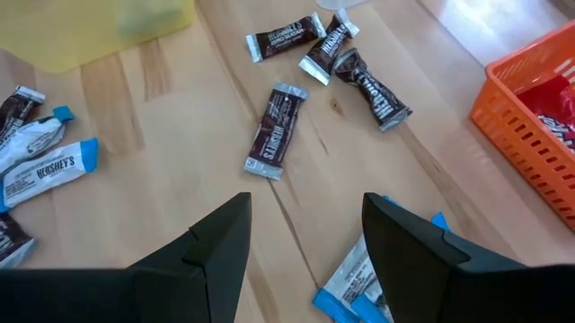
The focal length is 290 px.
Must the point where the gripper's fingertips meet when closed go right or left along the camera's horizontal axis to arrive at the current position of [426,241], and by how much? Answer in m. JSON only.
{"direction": "right", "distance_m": 0.023}

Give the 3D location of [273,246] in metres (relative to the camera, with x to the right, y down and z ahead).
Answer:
(-0.009, 0.066, 0.225)

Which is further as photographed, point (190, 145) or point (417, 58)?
point (417, 58)

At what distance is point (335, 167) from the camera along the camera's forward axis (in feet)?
0.805

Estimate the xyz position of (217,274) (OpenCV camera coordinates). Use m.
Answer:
(-0.015, 0.025, 0.065)

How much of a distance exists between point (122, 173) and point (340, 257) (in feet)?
0.649

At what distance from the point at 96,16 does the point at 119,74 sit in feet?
0.176

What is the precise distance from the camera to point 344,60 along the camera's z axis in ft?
0.879

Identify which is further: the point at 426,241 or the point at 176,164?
the point at 176,164

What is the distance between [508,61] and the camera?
0.208m

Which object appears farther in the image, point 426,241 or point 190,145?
point 190,145

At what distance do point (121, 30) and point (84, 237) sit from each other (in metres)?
0.197

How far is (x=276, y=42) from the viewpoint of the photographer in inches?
11.15

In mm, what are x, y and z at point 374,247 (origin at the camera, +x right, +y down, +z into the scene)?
(29, 29, 96)

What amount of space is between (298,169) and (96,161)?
18.1 centimetres

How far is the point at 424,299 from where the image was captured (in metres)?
0.070

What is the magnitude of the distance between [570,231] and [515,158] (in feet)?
0.212

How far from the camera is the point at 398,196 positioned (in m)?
0.234

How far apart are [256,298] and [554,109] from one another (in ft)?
0.891

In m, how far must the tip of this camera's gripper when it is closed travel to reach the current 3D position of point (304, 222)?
0.125

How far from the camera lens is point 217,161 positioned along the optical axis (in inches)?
9.97

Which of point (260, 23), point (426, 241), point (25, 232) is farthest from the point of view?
point (260, 23)

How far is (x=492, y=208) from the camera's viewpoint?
226 mm

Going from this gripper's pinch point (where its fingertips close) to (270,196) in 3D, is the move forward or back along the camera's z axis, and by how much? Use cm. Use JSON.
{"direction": "forward", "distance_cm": 13.0}

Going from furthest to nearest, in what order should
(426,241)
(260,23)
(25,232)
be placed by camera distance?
(260,23) → (25,232) → (426,241)

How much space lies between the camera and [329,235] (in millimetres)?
226

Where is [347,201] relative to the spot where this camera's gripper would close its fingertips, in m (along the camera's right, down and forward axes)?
(0.039, 0.015, 0.125)
